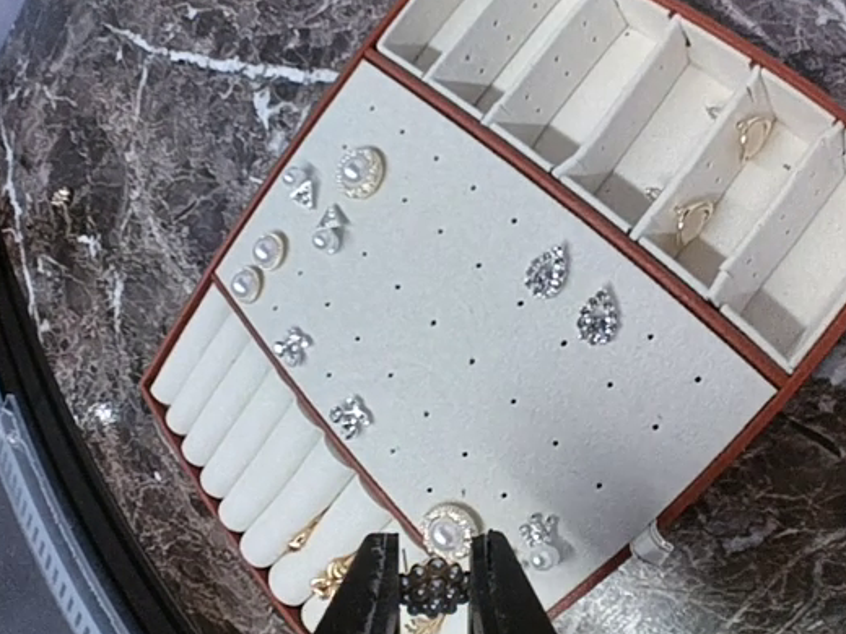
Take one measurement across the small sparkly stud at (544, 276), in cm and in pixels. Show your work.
Real size: about 1.2 cm
Edges: (530, 291), (565, 256)
Size in pixels = sqrt((565 - 530)^2 + (291 - 256)^2) = 49 px
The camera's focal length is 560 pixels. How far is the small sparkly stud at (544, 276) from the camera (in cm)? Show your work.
Depth = focal length * real size / size in pixels = 560 * 1.2 / 49 = 13.7 cm
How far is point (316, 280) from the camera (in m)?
0.16
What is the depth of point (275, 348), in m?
0.16
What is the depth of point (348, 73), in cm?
16.6
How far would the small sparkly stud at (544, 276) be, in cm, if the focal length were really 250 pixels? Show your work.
Depth = focal length * real size / size in pixels = 250 * 1.2 / 49 = 6.1 cm
